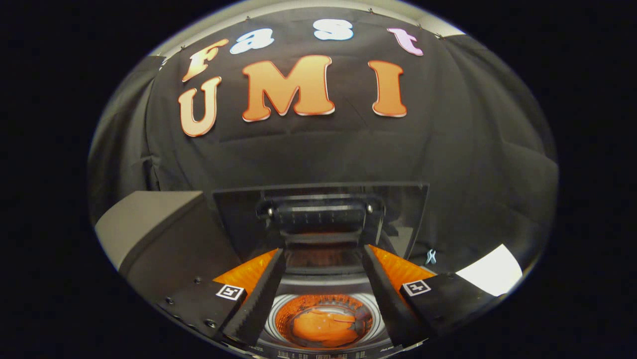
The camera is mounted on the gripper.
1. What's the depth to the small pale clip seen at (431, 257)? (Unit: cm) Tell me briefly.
99.1cm or so.
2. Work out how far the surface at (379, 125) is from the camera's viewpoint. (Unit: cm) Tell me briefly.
I'd say 60.5cm.
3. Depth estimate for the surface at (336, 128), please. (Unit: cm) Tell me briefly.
Estimated at 61.0cm.
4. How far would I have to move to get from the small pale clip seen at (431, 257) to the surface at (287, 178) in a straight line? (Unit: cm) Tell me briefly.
Looks like 136.1cm.
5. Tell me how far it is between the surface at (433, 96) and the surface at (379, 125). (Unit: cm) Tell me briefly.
My estimate is 38.7cm.
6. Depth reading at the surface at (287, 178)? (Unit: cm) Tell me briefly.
It's 68.9cm away.
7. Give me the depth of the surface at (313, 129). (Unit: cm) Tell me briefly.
Maybe 60.8cm.
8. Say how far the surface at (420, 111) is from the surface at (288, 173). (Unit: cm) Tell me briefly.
Approximately 69.4cm.
